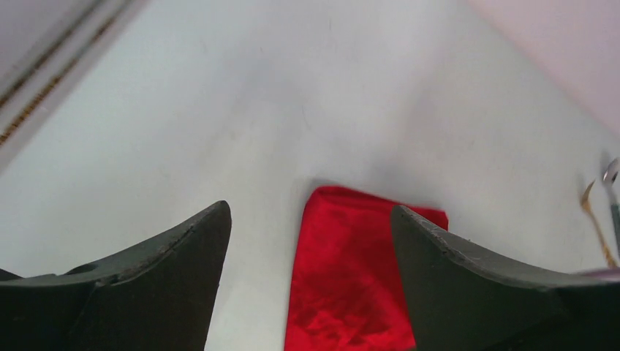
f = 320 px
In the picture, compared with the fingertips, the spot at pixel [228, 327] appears lower.
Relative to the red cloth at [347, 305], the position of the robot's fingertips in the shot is higher.
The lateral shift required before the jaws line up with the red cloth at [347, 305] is 51 mm to the right.
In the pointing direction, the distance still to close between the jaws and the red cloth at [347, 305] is 54 mm.
